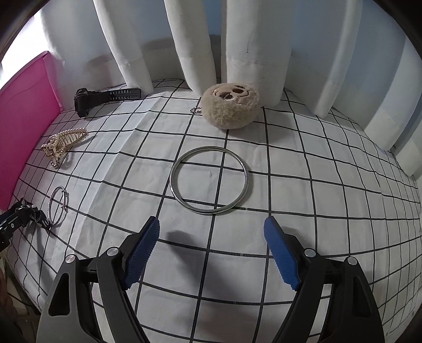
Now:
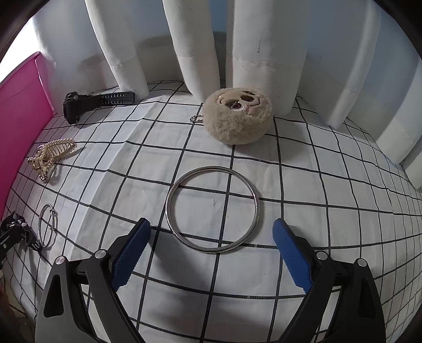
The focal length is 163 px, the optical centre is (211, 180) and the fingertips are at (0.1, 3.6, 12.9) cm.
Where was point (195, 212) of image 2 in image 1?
[194, 182]
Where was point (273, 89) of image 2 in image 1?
[262, 83]
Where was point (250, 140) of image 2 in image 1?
[240, 124]
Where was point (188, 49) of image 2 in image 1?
[188, 51]
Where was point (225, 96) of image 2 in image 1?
[219, 89]
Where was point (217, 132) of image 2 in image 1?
[213, 118]
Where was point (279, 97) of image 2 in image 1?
[267, 90]
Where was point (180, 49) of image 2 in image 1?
[181, 51]
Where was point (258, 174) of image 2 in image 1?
[248, 152]
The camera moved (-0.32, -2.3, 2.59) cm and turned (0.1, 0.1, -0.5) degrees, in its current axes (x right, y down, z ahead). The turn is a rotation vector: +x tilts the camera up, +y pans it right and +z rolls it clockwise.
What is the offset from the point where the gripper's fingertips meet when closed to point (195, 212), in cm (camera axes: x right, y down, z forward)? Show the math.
Match in image 1: (194, 182)
Lens distortion: small
Corrected for the turn = (194, 182) rotated by (-0.1, -0.1, 0.5) degrees = (194, 182)
Parallax in y = 182 − 212 = -30 px
Pixels from centre = 182 − 180 = 2 px
Depth = (focal length × move down − pixels from centre × move ahead) / parallax = (163 × (-2.3) − 2 × 2.59) / (-30) = (-374.9 − 5.18) / (-30) = -380.08 / (-30) = 12.7 cm
Right of the camera = (x − centre x) × depth / focal length = (195 − 211) × 12.7 / 163 = -1.2 cm
Down from the camera = (y − centre y) × depth / focal length = (212 − 180) × 12.7 / 163 = 2.5 cm
Offset = (right, down, depth) − fingertips = (-1.2, 2.5, 12.7) − (0.1, 3.6, 12.9) = (-1.3, -1.1, -0.2) cm
Between the fingers? maybe
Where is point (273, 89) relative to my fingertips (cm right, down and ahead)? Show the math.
Match in image 1: (262, 83)
Lens distortion: too large to triangulate
Estimated depth ≈ 15.2 cm
Right of the camera ≈ 7.0 cm
Down from the camera ≈ -10.2 cm
Offset = (right, down, depth) − fingertips = (7.0, -10.2, 15.2) − (0.1, 3.6, 12.9) = (6.9, -13.8, 2.3) cm
Between the fingers? no
